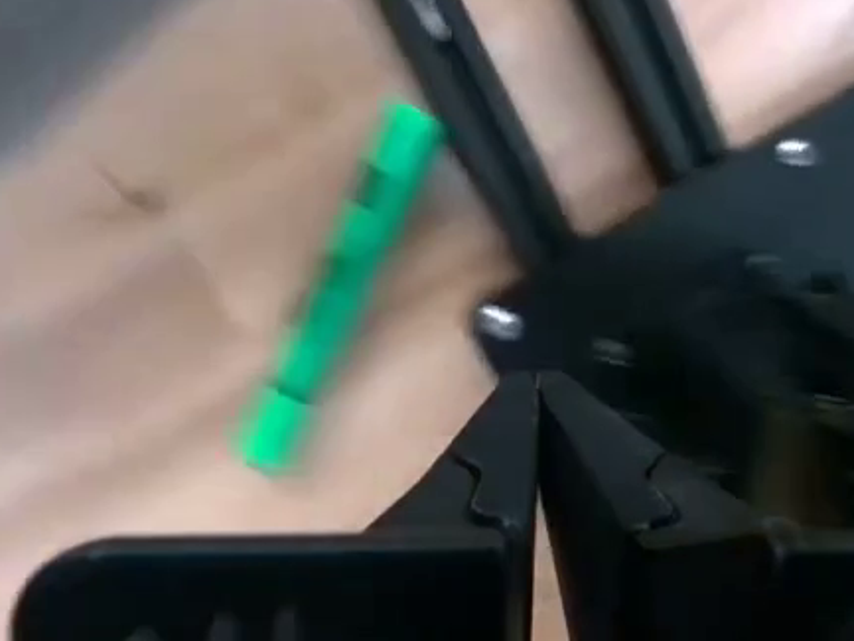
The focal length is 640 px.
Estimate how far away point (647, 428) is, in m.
0.176
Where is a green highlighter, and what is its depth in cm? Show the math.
Pixel: (399, 160)
Edges: (257, 466), (421, 111)
Span in the image = sqrt((421 - 257)^2 + (466 - 111)^2) = 391 px
Physical span: about 12.3 cm
Distance = focal length * physical span / span in the image = 640 * 12.3 / 391 = 20.1 cm
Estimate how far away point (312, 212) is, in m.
0.204
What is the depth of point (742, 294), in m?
0.198
